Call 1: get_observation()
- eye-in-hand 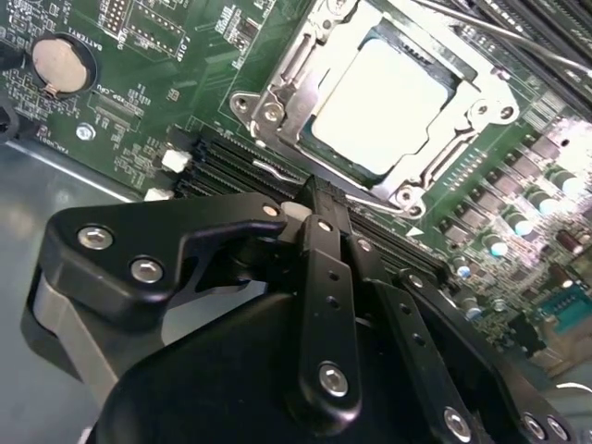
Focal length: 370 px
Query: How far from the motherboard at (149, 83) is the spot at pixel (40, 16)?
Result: ~4.4 cm
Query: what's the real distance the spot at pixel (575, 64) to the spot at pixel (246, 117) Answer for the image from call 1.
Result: ~13.0 cm
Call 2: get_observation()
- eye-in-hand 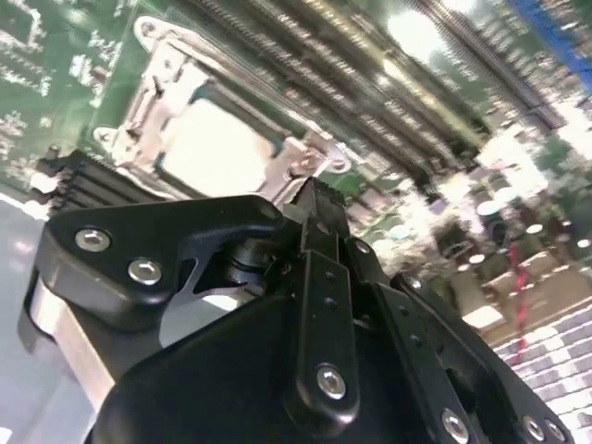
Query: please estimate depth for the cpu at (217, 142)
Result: ~15.9 cm
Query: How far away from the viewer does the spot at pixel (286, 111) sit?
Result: ~15.3 cm
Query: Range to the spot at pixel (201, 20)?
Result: ~13.4 cm
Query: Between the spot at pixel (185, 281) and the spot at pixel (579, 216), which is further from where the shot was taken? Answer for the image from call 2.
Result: The spot at pixel (579, 216)
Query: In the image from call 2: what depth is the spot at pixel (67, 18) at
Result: ~14.0 cm
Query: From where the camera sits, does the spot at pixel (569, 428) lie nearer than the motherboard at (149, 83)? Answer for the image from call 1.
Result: Yep
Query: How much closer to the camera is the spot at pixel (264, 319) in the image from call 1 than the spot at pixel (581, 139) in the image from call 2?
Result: 7.1 cm
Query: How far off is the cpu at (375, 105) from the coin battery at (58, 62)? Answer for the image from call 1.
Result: ~12.3 cm
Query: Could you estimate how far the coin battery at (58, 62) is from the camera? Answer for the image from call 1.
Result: ~13.9 cm
